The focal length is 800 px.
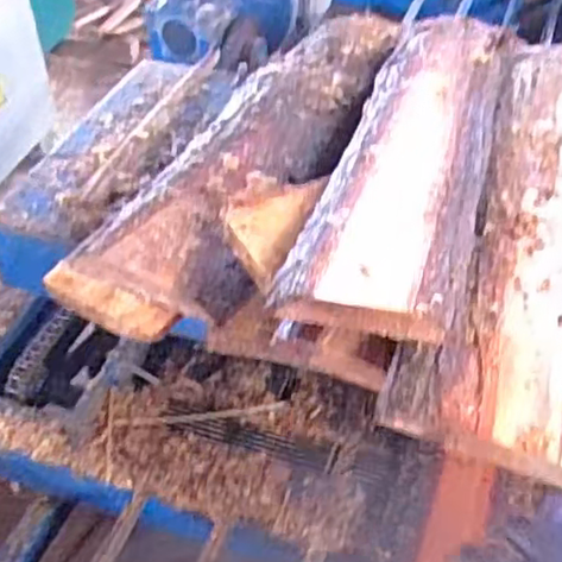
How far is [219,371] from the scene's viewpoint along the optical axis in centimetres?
72.1

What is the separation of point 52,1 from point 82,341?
2.171m

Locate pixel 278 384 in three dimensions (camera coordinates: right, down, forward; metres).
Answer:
(-0.002, 0.093, 0.716)

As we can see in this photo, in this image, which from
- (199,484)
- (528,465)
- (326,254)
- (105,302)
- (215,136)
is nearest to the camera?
(528,465)

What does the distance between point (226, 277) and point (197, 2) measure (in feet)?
1.804

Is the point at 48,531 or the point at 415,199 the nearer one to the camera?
the point at 415,199

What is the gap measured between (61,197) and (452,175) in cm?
33.6

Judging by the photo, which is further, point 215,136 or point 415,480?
point 215,136

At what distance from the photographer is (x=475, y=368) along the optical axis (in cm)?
46.1

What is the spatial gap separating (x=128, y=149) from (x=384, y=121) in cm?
24.7

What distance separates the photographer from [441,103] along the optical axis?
0.657m

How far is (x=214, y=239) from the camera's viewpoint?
0.587m

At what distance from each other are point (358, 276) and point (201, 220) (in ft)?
0.550

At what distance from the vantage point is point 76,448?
0.663m

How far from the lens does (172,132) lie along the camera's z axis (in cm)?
77.2

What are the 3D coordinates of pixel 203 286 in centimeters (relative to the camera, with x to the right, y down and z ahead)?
(-5.4, 0.4, 55.7)

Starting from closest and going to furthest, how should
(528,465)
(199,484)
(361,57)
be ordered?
(528,465), (199,484), (361,57)

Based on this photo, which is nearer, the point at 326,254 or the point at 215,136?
the point at 326,254

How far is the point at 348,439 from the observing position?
0.665 m

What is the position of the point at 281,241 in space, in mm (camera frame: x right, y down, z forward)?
(0, -27, 546)

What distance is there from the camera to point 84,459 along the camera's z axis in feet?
2.158

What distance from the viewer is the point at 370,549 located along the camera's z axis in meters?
0.581

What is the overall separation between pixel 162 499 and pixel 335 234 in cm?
26.5
